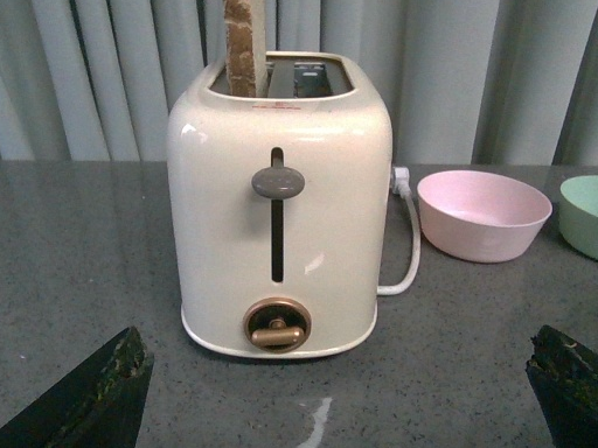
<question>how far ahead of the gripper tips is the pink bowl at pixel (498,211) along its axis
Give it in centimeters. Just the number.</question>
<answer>33.8</answer>
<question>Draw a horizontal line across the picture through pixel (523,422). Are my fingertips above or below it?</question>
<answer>above</answer>
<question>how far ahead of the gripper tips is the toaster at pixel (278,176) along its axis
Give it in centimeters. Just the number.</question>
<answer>11.6</answer>
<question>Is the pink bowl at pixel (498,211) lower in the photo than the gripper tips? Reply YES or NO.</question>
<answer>NO</answer>
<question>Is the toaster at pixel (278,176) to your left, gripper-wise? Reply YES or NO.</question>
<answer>YES</answer>
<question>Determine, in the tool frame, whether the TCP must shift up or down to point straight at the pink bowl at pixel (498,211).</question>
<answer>down</answer>
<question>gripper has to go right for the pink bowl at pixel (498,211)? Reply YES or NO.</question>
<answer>YES</answer>
